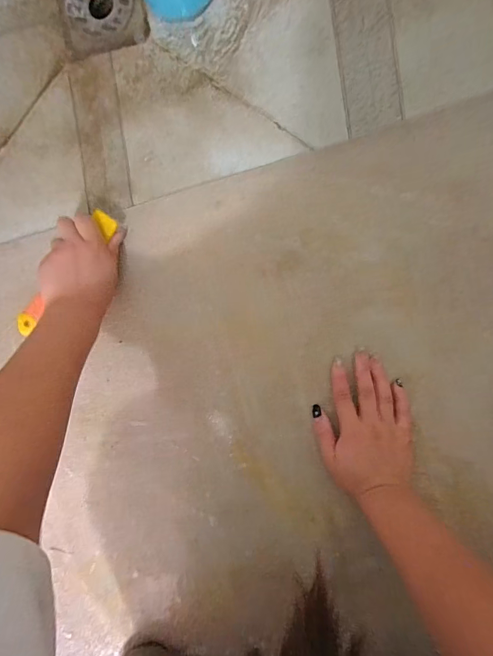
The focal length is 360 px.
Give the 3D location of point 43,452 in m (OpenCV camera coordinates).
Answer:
(-0.148, 0.091, 0.259)

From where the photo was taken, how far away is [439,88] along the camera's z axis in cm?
36.2

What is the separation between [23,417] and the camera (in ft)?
0.86

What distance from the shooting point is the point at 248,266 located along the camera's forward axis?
393 mm

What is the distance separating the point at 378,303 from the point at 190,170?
0.25 m

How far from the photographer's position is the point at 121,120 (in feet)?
1.32

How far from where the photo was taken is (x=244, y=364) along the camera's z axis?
0.40 m

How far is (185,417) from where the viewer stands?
41.5 centimetres

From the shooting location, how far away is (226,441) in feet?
1.34

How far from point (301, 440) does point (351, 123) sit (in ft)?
1.12

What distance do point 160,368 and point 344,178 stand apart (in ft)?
0.95

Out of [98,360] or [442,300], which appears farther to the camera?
[98,360]

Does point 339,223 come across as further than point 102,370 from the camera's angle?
No

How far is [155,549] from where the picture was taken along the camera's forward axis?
16.98 inches

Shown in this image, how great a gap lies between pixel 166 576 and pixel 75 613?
135 millimetres

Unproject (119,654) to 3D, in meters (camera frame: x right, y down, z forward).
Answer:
(-0.154, 0.396, 0.439)

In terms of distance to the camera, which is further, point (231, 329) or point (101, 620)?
point (101, 620)

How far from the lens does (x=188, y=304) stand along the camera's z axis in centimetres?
40.3

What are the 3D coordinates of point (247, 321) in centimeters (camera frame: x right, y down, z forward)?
(0.0, -0.7, 40.0)

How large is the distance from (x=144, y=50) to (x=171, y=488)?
1.668 feet

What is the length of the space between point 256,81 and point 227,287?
0.23 m
